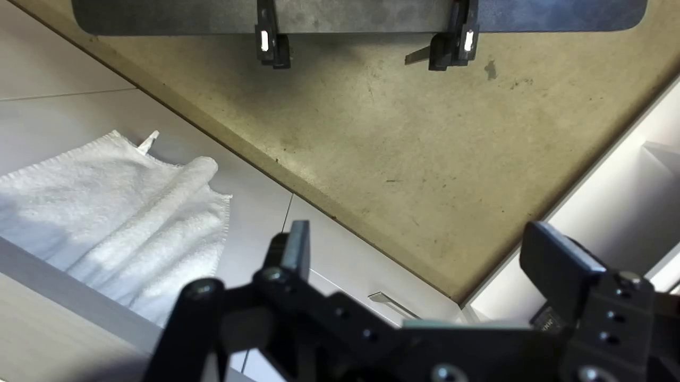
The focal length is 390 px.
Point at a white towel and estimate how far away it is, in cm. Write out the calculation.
Location: (117, 214)
Edge pixels: (42, 161), (218, 260)
Apparent size = √((218 − 42)² + (260 − 161)²) = 202 px
True size ≈ 29.4 cm
Distance from the camera = focal length × true size / apparent size = 390 × 29.4 / 202 = 56.8 cm
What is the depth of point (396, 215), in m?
1.39
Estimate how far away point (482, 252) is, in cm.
142.7
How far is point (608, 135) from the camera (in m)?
1.29
